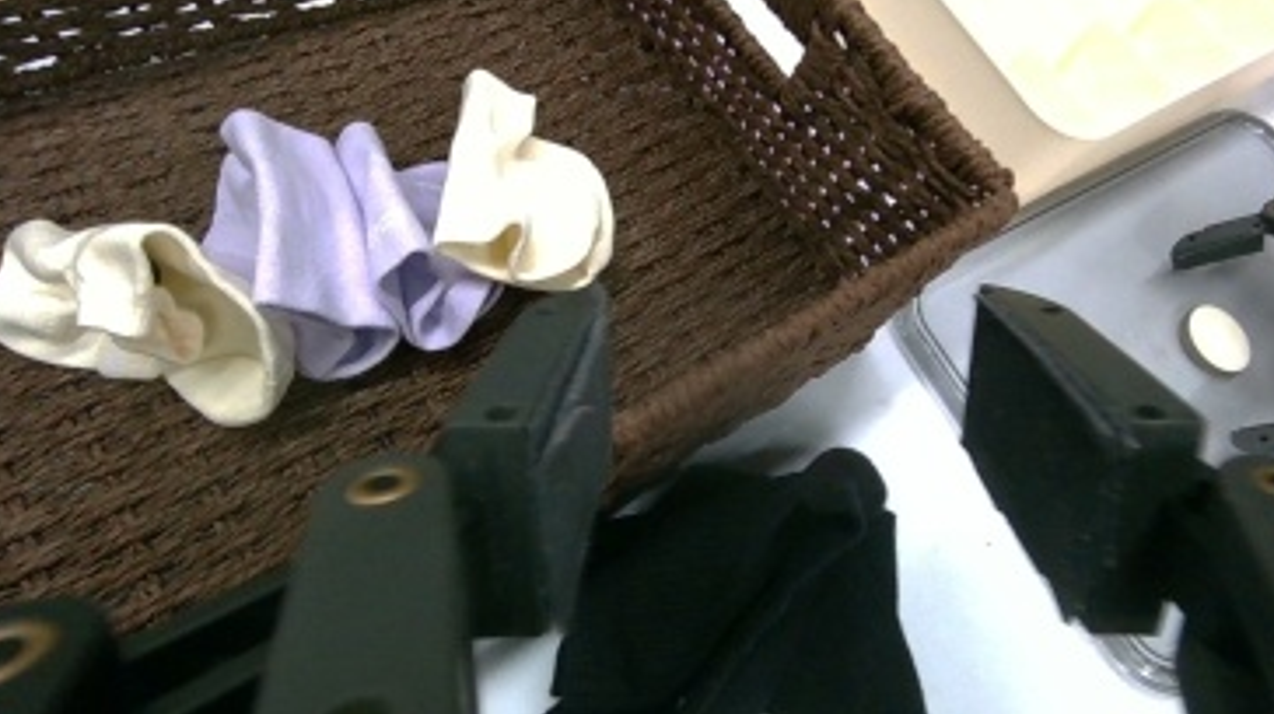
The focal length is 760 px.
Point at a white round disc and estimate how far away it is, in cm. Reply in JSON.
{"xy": [1216, 337], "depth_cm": 36.8}
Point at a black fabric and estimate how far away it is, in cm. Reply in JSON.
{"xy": [736, 621], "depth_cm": 25.2}
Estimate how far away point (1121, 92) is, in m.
0.414
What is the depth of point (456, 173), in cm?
27.1
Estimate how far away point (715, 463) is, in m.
0.288
